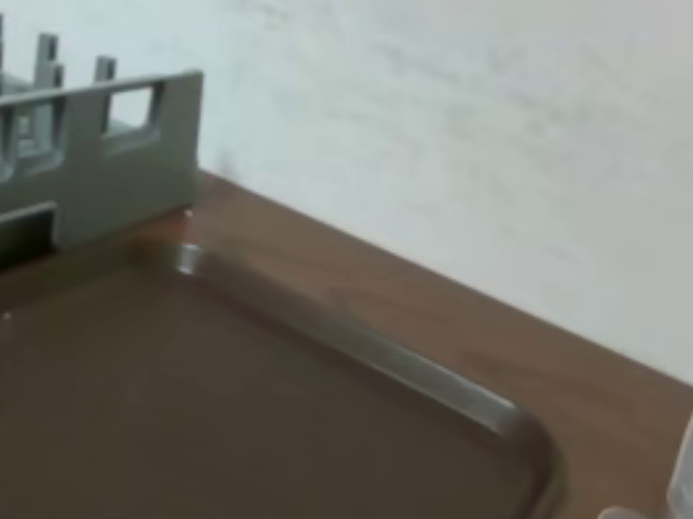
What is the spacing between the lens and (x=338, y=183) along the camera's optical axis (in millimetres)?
667

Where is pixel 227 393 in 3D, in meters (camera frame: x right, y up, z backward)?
(-0.061, -0.069, -0.431)

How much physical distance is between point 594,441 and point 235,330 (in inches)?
8.44

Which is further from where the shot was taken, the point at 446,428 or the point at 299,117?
the point at 299,117

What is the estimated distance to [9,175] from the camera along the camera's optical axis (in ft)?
1.531

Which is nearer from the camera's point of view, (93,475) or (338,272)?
(93,475)

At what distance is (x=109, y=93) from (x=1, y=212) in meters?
0.102

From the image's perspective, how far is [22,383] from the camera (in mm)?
394

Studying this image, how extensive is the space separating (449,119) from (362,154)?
0.072m

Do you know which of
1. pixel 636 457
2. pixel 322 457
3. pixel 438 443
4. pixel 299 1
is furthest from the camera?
pixel 299 1

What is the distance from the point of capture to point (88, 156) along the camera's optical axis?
0.522 metres

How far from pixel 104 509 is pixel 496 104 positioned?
39.0cm

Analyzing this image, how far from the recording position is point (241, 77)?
68.1 centimetres

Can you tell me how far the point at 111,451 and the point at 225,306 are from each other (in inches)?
6.07

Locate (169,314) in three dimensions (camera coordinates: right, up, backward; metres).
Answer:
(-0.100, -0.032, -0.482)

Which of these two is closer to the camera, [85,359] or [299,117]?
[85,359]

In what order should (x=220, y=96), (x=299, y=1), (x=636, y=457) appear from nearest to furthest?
(x=636, y=457) < (x=299, y=1) < (x=220, y=96)

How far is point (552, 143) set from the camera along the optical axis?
0.590 metres

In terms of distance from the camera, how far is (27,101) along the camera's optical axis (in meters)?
0.460

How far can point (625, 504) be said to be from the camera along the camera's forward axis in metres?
0.436

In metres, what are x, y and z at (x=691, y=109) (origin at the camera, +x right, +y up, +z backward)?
(0.214, 0.092, -0.547)

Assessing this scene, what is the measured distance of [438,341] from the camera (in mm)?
549

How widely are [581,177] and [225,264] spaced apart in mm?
246
